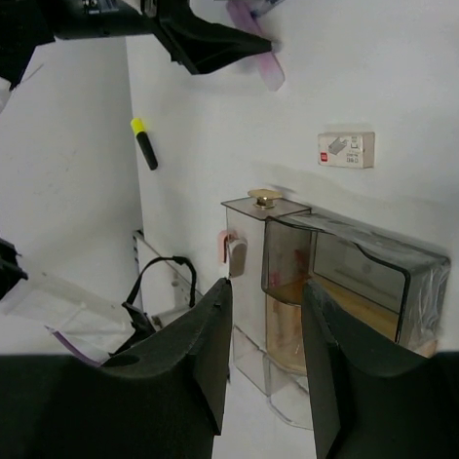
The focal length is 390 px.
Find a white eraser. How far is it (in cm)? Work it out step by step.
Location: (341, 149)
Edge pixels: (346, 133), (346, 167)
Apparent size = 167 - 133 = 34 px
Actual size ≈ 2.9 cm
Distance = focal length · actual size / apparent size = 390 · 2.9 / 34 = 33.3 cm
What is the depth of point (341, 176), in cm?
36.9
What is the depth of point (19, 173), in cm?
76.0
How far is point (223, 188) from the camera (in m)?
0.55
